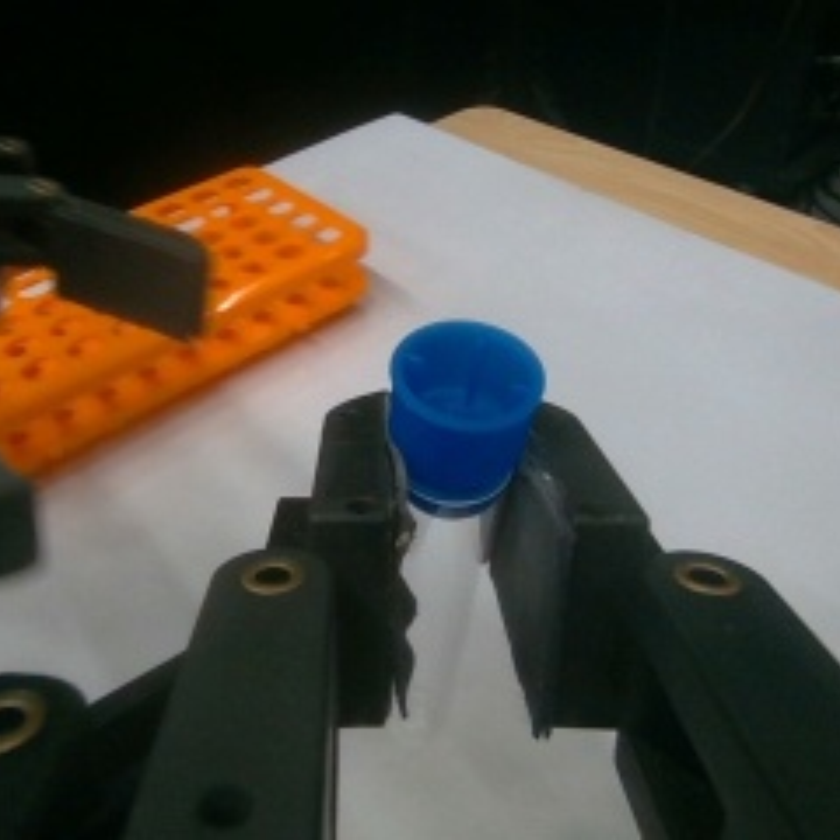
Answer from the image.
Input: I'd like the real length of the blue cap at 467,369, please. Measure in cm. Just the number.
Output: 1.9
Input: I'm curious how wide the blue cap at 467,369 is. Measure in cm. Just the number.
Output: 1.3
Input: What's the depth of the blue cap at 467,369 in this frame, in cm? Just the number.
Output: 7.6
